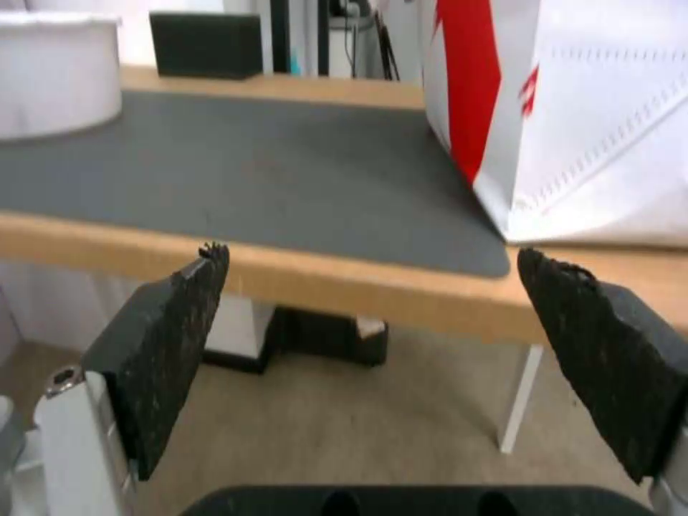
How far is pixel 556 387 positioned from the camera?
1.27 metres

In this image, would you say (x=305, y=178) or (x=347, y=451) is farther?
(x=347, y=451)

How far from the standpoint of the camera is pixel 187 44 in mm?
732

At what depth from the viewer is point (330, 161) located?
1.263ft

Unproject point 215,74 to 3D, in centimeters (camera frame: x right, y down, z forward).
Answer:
(-28.2, -30.3, 75.0)

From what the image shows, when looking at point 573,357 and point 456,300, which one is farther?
point 456,300

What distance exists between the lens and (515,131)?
23.4cm

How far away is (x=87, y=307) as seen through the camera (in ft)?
4.20

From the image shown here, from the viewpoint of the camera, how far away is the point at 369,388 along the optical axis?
4.023 ft

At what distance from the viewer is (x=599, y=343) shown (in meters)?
0.09

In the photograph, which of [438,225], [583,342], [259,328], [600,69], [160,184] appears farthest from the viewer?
[259,328]

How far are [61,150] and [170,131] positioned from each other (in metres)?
0.12

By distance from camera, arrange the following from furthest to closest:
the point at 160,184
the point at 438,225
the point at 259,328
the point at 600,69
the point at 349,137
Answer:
the point at 259,328
the point at 349,137
the point at 160,184
the point at 438,225
the point at 600,69

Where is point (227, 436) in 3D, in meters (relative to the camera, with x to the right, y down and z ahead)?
(-0.365, 0.408, 1.075)

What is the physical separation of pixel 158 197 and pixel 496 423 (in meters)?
1.16

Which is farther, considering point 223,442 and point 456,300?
point 223,442

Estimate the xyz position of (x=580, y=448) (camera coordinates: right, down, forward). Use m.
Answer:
(0.738, 0.445, 1.093)

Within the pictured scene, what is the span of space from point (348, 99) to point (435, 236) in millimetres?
424

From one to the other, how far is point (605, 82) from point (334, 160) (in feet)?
0.80

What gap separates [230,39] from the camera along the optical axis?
72.2cm

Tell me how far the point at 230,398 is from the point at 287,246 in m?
1.05

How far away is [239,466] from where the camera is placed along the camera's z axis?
3.304ft

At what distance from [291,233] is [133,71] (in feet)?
2.57
